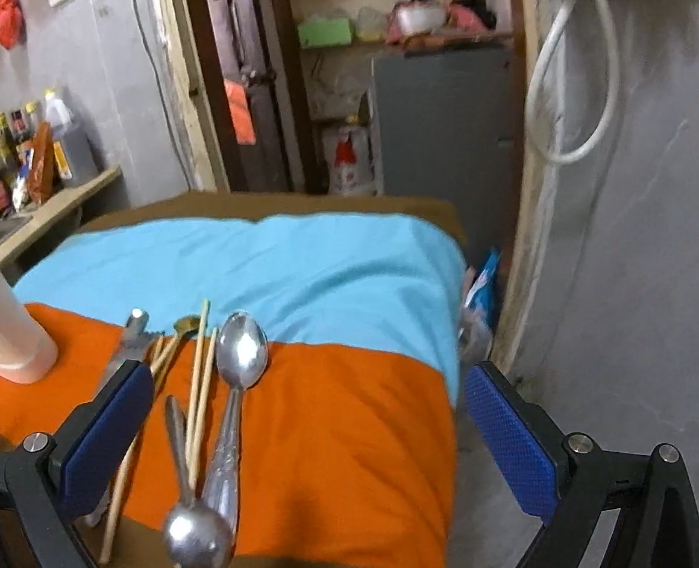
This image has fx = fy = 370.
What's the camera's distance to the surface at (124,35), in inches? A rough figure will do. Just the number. 21
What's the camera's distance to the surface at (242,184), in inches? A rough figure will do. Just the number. 35
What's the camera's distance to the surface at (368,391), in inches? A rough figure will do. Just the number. 9
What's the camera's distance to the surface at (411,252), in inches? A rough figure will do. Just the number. 12
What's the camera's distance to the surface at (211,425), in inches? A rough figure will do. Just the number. 9
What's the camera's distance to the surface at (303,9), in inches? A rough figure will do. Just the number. 59
